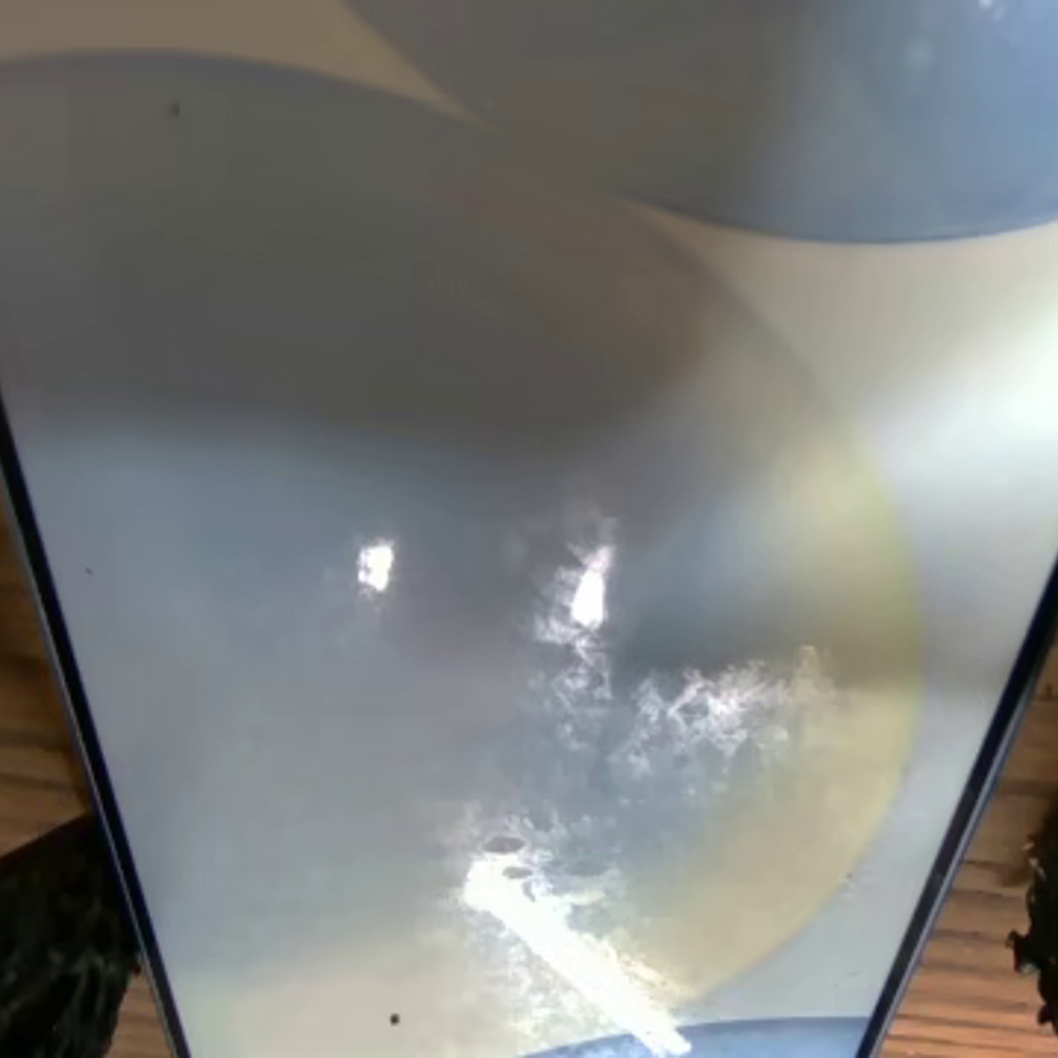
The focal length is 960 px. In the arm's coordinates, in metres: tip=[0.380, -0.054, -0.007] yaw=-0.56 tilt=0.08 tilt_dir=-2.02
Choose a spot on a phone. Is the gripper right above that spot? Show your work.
Phone: pixel (565, 342)
Where the gripper would land: (595, 868)
Gap right in the image ≈ -0.003 m
Gap up in the image ≈ 0.055 m
Image right, in the arm's axes = (cos(yaw), sin(yaw)) = (cos(-0.56), sin(-0.56)) = (0.847, -0.531)
Image up, in the arm's axes = (-sin(yaw), cos(yaw)) = (0.531, 0.847)
Move = gap right × image right + gap up × image up = -0.003 × (0.847, -0.531) + 0.055 × (0.531, 0.847) = (0.027, 0.048) m
Goal = tip + move = (0.380, -0.054) + (0.027, 0.048) = (0.407, -0.006) m
Distance to move = √(0.027² + 0.048²) = 0.055 m
Lined up (within 0.02 m)? 0.055 ≥ 0.02, so no
